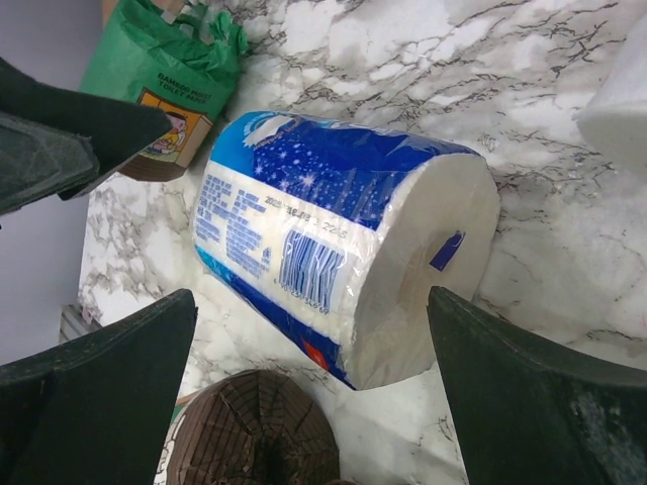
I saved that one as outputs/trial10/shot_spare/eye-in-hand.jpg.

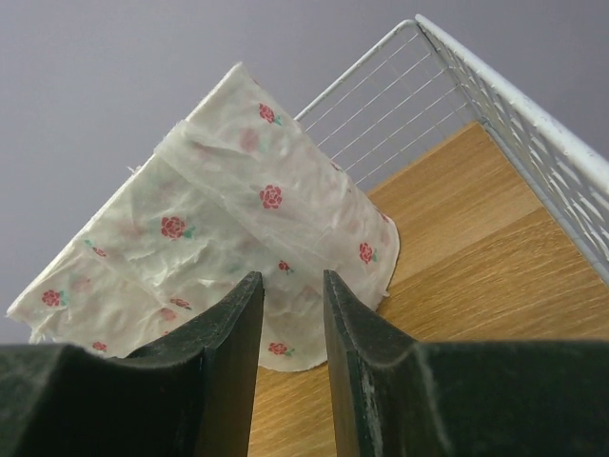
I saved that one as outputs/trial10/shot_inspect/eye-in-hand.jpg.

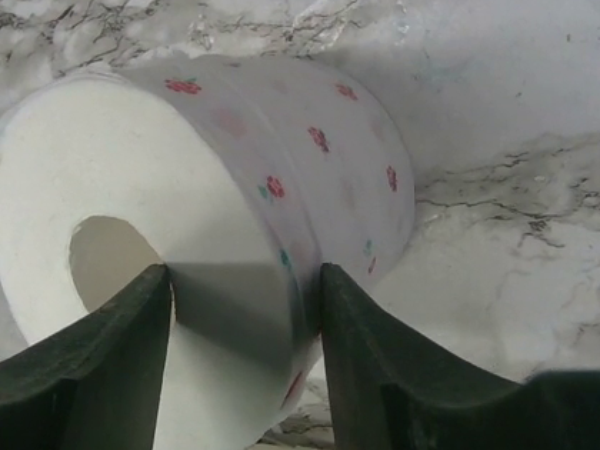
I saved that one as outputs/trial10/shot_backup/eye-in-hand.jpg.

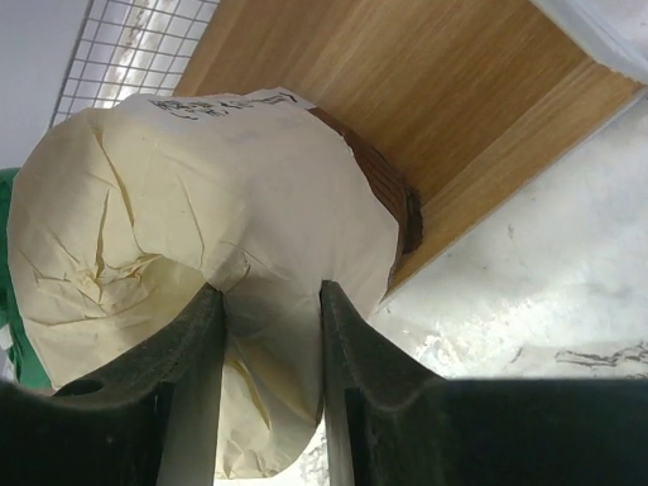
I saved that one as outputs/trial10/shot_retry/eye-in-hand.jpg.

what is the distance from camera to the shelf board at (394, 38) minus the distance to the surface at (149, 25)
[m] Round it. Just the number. -0.10
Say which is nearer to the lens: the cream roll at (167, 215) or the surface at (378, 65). cream roll at (167, 215)
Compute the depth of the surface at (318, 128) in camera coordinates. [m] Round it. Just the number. 0.17
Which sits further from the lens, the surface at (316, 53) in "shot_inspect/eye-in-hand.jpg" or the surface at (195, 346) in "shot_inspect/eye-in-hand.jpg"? surface at (316, 53) in "shot_inspect/eye-in-hand.jpg"
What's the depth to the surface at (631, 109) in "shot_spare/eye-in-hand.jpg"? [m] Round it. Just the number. 0.09
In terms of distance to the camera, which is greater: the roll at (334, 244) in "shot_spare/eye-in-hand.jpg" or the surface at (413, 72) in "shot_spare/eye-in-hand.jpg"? surface at (413, 72) in "shot_spare/eye-in-hand.jpg"
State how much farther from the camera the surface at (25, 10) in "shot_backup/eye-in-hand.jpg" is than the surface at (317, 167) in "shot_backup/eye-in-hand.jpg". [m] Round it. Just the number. 0.13
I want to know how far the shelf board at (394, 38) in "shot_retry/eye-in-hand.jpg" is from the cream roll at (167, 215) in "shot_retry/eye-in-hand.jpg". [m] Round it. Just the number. 0.14
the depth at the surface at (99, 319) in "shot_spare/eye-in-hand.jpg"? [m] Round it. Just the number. 0.57
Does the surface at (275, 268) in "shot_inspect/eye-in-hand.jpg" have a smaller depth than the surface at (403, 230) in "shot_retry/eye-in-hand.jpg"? Yes
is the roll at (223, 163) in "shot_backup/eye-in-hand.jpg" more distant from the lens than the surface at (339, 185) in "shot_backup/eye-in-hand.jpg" No
